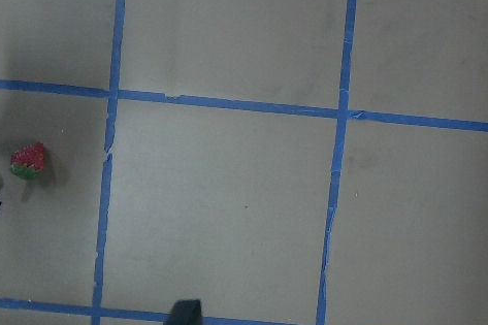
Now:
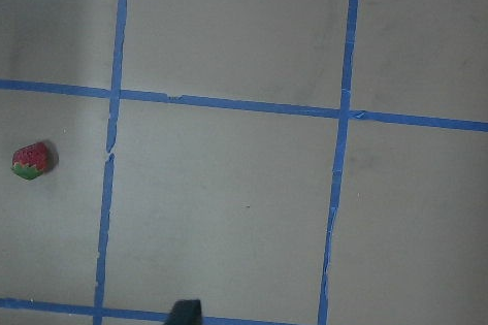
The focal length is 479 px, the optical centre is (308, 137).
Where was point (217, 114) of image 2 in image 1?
[215, 113]
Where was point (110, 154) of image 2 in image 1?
[109, 154]
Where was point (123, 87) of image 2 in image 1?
[121, 87]
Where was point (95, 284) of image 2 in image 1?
[93, 284]
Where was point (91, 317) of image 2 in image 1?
[89, 317]
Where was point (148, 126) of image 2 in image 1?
[146, 126]
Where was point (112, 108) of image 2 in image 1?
[111, 108]
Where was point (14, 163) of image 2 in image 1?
[13, 163]
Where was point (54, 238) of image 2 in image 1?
[52, 238]
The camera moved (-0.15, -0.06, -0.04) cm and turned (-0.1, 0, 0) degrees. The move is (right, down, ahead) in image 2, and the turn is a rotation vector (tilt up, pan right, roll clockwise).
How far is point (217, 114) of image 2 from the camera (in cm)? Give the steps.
Same point in image 1: (215, 113)
Lens distortion: small
Without the rotation = (215, 113) rotated by (0.1, 0, 0) degrees = (215, 112)
Disparity in x = 215 - 217 = -2 px, too small to triangulate
Depth by eye ~ 51.0 cm
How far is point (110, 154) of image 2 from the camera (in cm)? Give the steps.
Same point in image 1: (109, 154)
Lens distortion: small
Without the rotation = (109, 154) rotated by (0.1, 0, 0) degrees = (109, 153)
Disparity in x = 109 - 110 = -1 px, too small to triangulate
Depth by eye ~ 51.1 cm
